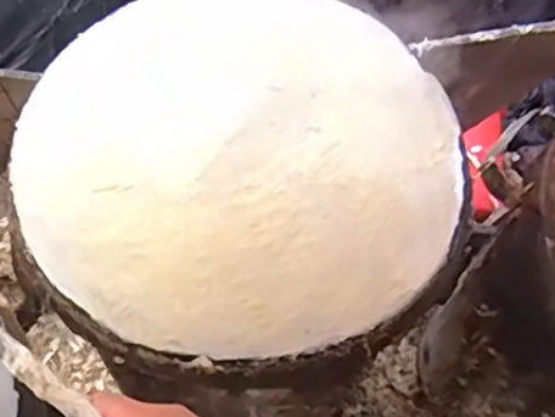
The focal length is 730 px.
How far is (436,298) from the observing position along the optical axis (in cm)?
59.0

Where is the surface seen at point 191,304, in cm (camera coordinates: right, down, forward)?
(-6.6, 7.3, 54.9)

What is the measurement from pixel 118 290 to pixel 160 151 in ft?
0.407

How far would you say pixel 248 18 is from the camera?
67.1 centimetres

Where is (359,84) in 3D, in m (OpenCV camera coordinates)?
(0.070, -0.108, 0.661)

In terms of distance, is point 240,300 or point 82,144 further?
point 82,144

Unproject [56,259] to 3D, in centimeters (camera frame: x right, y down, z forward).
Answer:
(-17.5, 4.0, 55.9)

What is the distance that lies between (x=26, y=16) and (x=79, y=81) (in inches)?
29.51

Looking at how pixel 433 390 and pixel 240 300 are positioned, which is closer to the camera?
pixel 240 300

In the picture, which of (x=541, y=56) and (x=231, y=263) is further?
(x=541, y=56)

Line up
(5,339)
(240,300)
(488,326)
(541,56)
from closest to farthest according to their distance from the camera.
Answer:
1. (5,339)
2. (240,300)
3. (488,326)
4. (541,56)

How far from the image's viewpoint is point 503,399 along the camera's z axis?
788 mm

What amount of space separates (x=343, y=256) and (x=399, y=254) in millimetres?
44

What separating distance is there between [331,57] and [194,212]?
0.198 meters

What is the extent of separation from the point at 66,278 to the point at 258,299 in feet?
0.496

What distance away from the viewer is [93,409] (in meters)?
0.477

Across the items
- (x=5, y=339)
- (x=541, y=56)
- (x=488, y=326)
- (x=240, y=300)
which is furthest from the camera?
(x=541, y=56)

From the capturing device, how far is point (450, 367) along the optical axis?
34.98 inches

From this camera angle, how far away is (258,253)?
0.570 metres

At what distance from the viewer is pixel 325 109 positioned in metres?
0.643

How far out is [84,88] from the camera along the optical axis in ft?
2.093

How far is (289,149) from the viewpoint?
0.614 m
